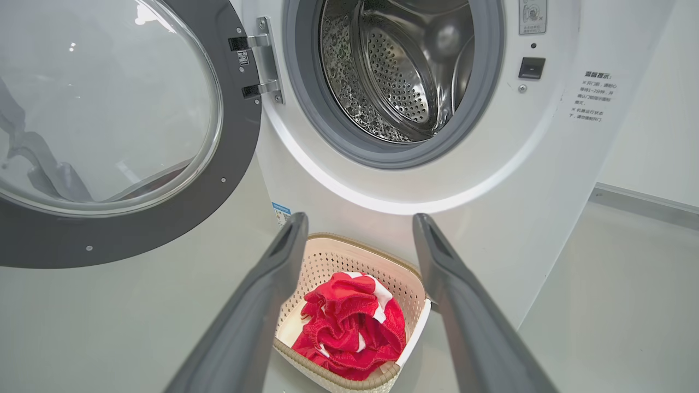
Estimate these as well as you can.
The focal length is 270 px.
The z-distance from the camera to the basket at column 407, row 273 is 46 centimetres.
Taking depth into account, pixel column 265, row 50 and the basket at column 407, row 273 are 44 centimetres apart.
Measured point to point, pixel column 481, row 206 and pixel column 159, row 57 are 45 centimetres apart.
Going straight from pixel column 420, row 125 to pixel column 67, row 21 covers 69 centimetres.
Pixel column 125, row 230 sits 36 centimetres from the camera.
The real-world distance between pixel column 125, row 230 and pixel column 199, row 91 is approximately 22 centimetres.
From the viewpoint of this photo, pixel column 159, row 57 is 32 centimetres away.
